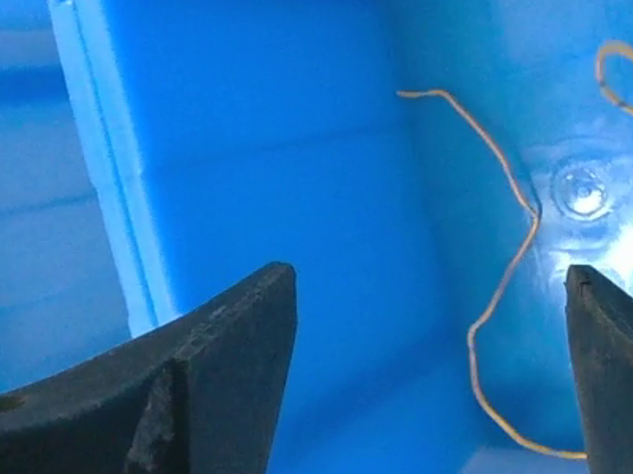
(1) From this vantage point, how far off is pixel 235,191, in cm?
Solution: About 19.9 centimeters.
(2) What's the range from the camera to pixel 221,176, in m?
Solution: About 0.196 meters.
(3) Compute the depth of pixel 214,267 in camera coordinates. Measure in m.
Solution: About 0.192 meters.
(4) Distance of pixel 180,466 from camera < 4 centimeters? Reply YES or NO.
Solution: NO.
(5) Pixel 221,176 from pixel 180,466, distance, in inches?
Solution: About 4.4 inches.
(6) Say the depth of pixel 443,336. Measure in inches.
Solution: About 10.0 inches.
